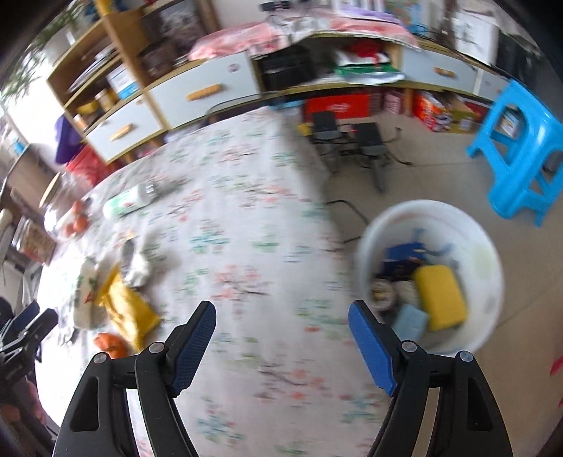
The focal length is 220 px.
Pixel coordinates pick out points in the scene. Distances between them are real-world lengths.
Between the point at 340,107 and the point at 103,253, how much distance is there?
94.0cm

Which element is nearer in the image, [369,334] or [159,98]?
[369,334]

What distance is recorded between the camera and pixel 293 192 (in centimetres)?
24.5

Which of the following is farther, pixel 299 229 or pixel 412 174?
pixel 412 174

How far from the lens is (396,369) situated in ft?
0.201

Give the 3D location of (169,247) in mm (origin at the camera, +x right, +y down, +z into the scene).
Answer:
(-142, 0, 246)

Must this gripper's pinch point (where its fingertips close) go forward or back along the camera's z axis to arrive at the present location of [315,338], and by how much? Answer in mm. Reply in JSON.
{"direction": "forward", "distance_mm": 40}

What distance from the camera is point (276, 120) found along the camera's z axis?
330 mm

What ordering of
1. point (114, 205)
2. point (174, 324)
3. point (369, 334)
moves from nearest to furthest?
point (369, 334)
point (174, 324)
point (114, 205)

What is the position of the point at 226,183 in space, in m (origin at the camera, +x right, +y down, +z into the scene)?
(-0.076, -0.086, 0.274)

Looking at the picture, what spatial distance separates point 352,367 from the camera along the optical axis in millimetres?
152

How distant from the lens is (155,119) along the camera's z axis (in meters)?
0.619

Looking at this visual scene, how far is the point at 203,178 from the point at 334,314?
250 millimetres

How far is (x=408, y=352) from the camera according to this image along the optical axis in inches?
2.60

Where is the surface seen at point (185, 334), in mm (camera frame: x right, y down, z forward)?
(-41, 37, 80)

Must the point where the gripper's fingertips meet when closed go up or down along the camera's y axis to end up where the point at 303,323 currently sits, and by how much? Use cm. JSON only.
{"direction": "down", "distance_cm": 2.9}

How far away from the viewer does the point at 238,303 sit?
0.197m

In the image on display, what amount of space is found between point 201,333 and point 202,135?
0.378 meters

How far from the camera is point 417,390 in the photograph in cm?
4.7

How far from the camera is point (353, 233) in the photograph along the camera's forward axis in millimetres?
564

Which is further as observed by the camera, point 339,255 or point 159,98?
point 159,98

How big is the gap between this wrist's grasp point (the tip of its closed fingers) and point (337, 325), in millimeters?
69

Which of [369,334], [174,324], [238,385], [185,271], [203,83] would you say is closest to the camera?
[369,334]

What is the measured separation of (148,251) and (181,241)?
5.8 cm

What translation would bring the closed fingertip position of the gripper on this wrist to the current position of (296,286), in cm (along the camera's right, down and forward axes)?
(1.2, -0.1, 6.5)

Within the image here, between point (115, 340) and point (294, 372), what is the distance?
0.216 meters

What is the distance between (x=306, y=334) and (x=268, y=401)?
6.9cm
